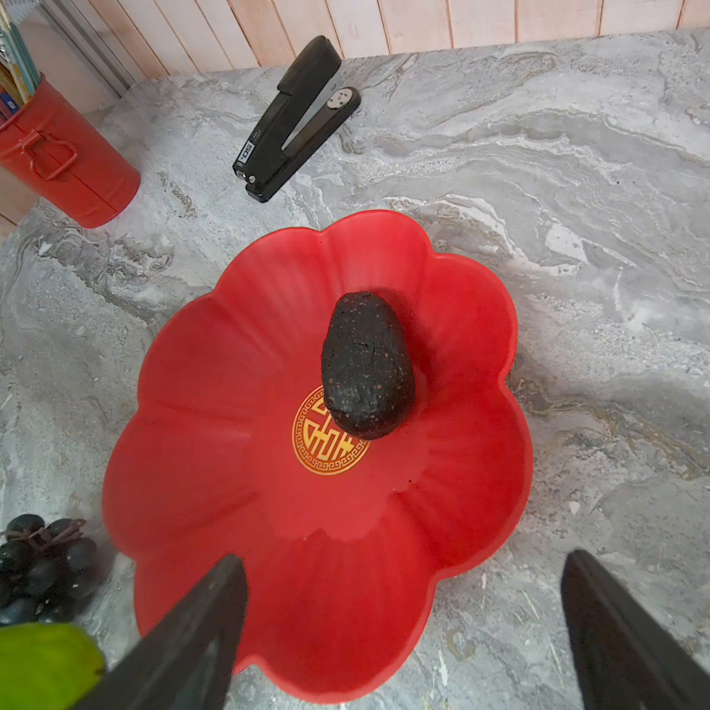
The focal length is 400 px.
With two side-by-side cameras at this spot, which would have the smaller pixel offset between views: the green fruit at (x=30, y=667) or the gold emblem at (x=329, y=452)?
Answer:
the gold emblem
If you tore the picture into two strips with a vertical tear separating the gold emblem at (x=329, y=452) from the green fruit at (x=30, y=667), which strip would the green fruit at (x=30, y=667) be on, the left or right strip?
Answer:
left
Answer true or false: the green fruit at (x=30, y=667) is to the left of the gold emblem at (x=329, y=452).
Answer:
true
